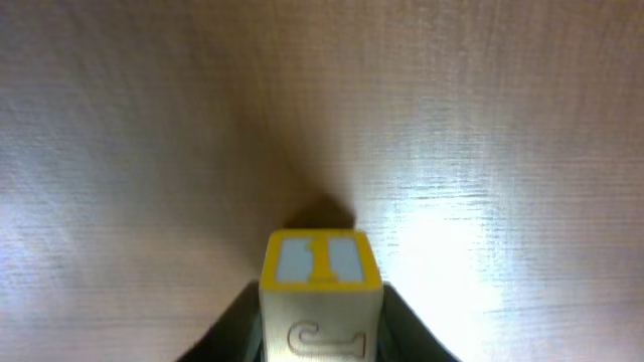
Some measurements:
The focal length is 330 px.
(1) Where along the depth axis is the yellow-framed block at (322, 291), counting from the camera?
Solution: 2.9 inches
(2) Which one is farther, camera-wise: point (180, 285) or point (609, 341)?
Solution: point (609, 341)
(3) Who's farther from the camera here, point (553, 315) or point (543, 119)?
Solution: point (553, 315)
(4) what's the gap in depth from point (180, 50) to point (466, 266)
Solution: 1.5 inches
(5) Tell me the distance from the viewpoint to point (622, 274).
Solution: 5.2 inches
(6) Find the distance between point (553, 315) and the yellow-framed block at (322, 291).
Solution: 4.8 inches
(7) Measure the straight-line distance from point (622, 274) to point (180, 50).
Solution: 7.1 inches
